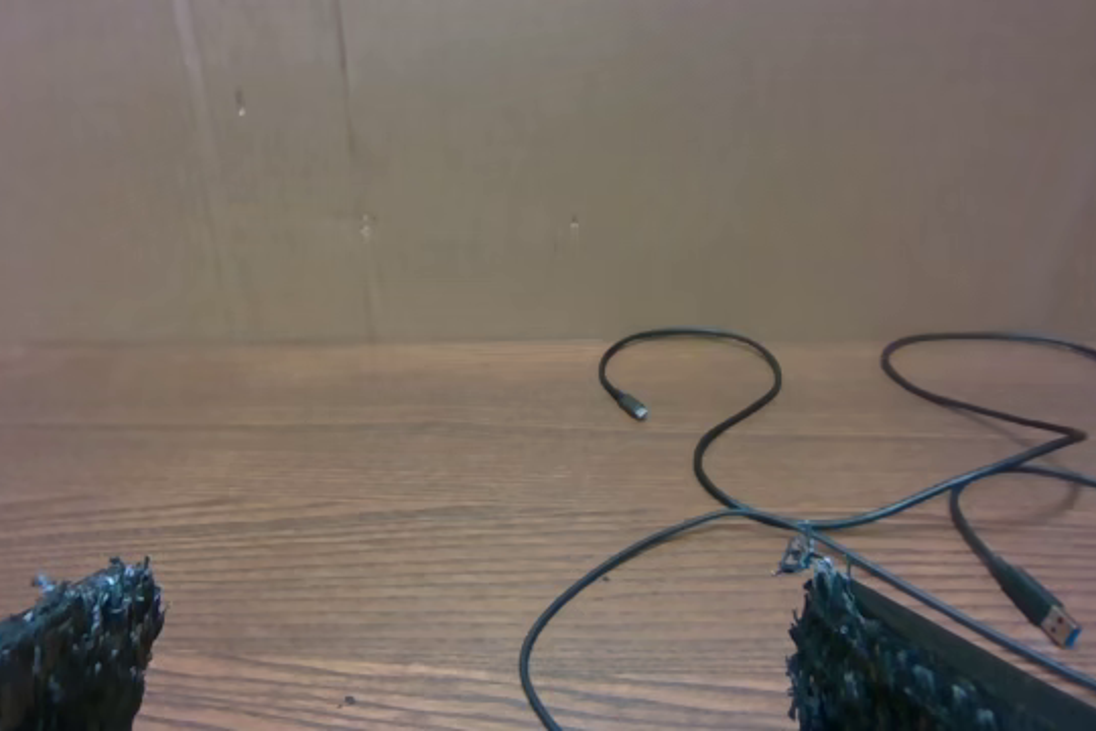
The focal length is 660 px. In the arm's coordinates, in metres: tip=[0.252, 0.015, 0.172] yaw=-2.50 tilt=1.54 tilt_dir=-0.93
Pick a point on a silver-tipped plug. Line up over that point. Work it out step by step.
Silver-tipped plug: at (638, 409)
Going straight down, the gripper lands: below the image
Offset right in the image ≈ 0.106 m
Offset up in the image ≈ 0.366 m
Image right, in the arm's axes = (cos(yaw), sin(yaw)) = (cos(-2.50), sin(-2.50)) = (-0.801, -0.598)
Image up, in the arm's axes = (-sin(yaw), cos(yaw)) = (0.598, -0.801)
Move = offset right * image right + offset up * image up = 0.106 * (-0.801, -0.598) + 0.366 * (0.598, -0.801) = (0.134, -0.357) m
Target = tip + move = (0.252, 0.015) + (0.134, -0.357) = (0.386, -0.342) m
Distance to move = sqrt(0.134^2 + (-0.357)^2) = 0.381 m
Lined up to begin with (within 0.02 m)? 0.381 >= 0.02, so no
